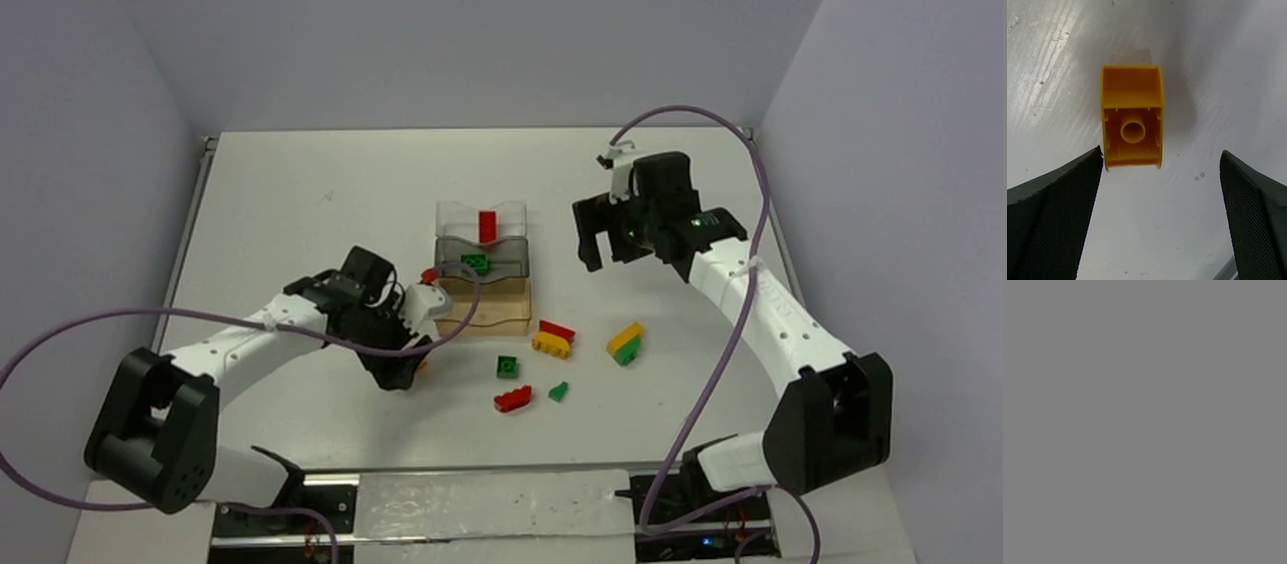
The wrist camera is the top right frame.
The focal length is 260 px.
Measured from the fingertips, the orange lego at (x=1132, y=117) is 29 mm away.
